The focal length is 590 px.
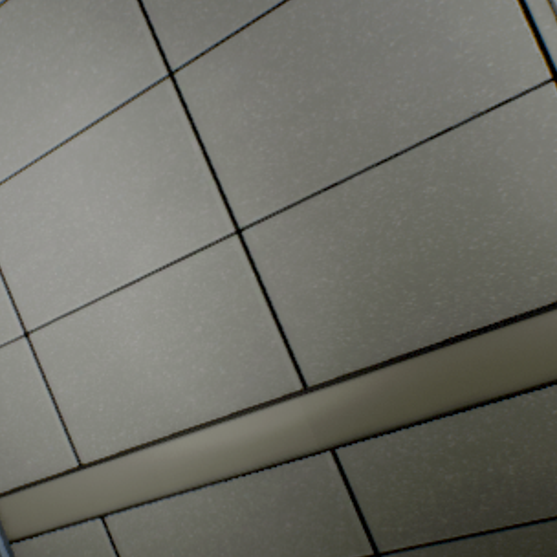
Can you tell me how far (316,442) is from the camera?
162 centimetres

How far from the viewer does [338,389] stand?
5.23 ft

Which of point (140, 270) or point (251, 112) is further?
point (140, 270)

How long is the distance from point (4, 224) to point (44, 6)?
2.25 feet

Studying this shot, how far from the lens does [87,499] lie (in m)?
1.80

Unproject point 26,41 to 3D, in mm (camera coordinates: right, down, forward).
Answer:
(-792, -741, 1765)

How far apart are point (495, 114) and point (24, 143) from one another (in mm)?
1340

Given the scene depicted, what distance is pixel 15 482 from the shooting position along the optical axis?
6.26ft

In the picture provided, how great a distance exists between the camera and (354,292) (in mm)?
1609

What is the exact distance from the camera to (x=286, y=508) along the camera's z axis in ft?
5.57

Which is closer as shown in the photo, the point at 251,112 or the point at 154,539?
the point at 251,112

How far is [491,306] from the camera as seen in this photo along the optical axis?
5.06 feet

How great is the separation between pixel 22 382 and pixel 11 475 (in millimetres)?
353

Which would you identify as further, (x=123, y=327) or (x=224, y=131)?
(x=123, y=327)

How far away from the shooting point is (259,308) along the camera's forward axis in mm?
1669

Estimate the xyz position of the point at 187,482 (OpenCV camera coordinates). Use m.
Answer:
(-0.28, 0.62, 1.71)

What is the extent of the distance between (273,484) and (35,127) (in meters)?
1.32

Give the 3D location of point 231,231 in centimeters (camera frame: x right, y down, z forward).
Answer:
(-14, -13, 167)

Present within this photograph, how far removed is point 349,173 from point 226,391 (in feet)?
2.29

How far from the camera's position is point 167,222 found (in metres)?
1.71

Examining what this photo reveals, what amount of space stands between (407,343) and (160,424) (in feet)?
2.52
